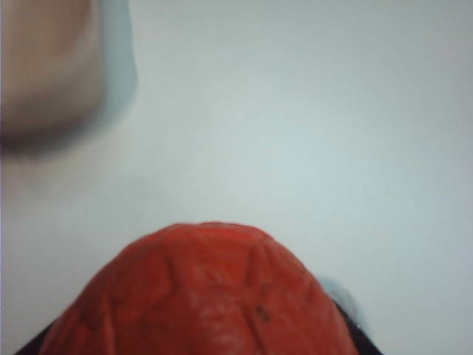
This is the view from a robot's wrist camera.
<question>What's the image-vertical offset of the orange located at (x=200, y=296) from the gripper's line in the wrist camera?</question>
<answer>2.1 cm up.</answer>
